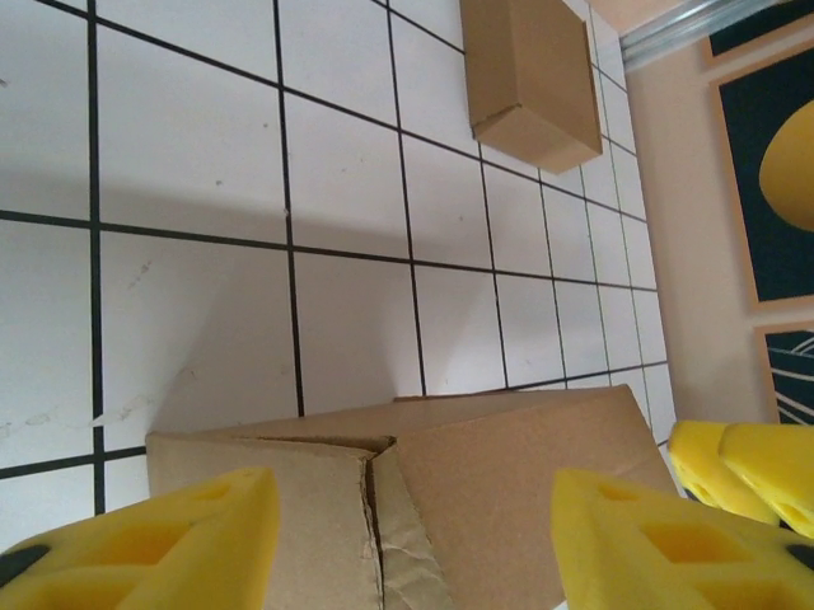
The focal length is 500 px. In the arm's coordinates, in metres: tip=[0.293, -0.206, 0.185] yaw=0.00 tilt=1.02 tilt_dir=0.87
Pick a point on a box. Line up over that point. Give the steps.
Box: at (421, 496)
Going straight down, the gripper lands at: (113, 458)
Gap right in the picture ≈ 0.025 m
Gap up in the picture ≈ -0.004 m
Picture right, in the arm's axes = (cos(yaw), sin(yaw)) = (cos(0.00), sin(0.00)) = (1.000, 0.000)
Picture up, in the arm's axes = (-sin(yaw), cos(yaw)) = (0.000, 1.000)
Move = gap right * picture right + gap up * picture up = 0.025 * (1.000, 0.000) + (-0.004) * (0.000, 1.000) = (0.025, -0.004) m
New position = tip + move = (0.293, -0.206) + (0.025, -0.004) = (0.318, -0.210) m
Distance to move = sqrt(0.025^2 + (-0.004)^2) = 0.025 m
Already lined up (within 0.02 m)? 0.025 >= 0.02, so no
